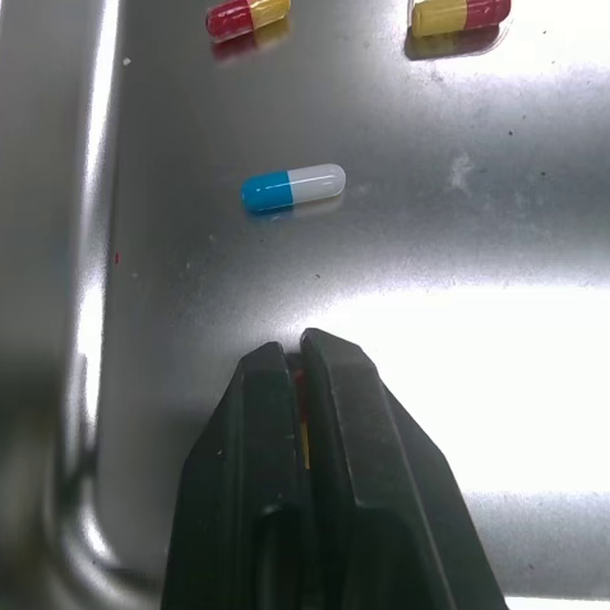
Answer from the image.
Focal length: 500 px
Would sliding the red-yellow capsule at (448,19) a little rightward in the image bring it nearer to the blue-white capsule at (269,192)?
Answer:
no
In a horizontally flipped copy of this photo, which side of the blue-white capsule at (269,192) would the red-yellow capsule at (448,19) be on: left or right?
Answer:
left
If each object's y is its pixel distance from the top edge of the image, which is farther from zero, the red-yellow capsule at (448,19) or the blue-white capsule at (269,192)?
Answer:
the blue-white capsule
